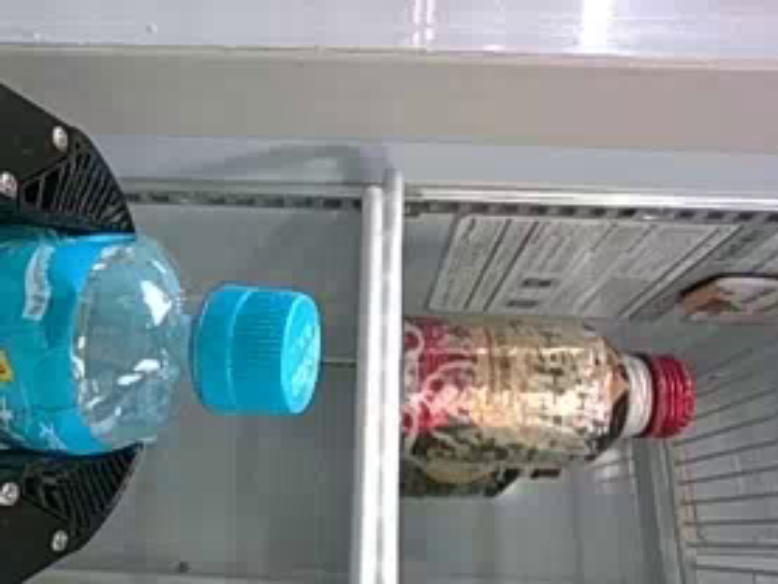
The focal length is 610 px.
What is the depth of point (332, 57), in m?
0.208
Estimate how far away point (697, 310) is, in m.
0.393
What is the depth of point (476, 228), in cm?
31.6
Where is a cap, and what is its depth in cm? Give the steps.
Position in the image: (256, 338)
Edges: (251, 414), (261, 288)
Span in the image = √((261 - 251)² + (414 - 288)²) = 126 px
True span ≈ 3.2 cm
Distance from the camera = focal length · true span / span in the image = 610 · 3.2 / 126 = 15.5 cm
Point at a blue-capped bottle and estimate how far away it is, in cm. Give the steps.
Position in the image: (21, 335)
Edges: (65, 449), (78, 236)
Span in the image = √((78 - 65)² + (449 - 236)²) = 213 px
True span ≈ 5.2 cm
Distance from the camera = focal length · true span / span in the image = 610 · 5.2 / 213 = 14.9 cm
